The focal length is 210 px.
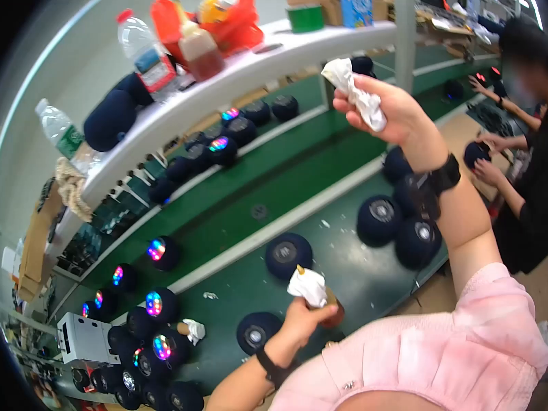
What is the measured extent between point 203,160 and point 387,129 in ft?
2.78

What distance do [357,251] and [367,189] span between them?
0.770 ft

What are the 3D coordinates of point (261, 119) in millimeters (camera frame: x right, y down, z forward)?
(-67, -429, 991)

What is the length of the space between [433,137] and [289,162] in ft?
2.57

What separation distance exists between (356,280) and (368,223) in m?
0.17

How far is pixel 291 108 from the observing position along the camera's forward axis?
36.20 inches

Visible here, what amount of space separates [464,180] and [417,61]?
137.7 centimetres

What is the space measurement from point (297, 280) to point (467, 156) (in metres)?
0.77

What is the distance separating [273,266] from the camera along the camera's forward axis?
1.890 ft

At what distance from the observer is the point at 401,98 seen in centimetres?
19.1

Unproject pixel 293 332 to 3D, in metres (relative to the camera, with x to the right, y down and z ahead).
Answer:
(0.027, 0.212, 0.306)

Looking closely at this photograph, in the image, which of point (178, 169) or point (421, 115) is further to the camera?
point (178, 169)

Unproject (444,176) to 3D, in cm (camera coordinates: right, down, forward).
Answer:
(21.0, -3.7, 19.7)

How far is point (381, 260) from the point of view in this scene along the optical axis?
54.4 cm

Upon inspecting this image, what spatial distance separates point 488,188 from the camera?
1.477 feet

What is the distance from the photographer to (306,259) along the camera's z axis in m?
0.55

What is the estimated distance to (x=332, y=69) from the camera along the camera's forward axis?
201 millimetres

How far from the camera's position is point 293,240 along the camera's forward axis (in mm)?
561

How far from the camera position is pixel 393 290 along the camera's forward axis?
48.3cm
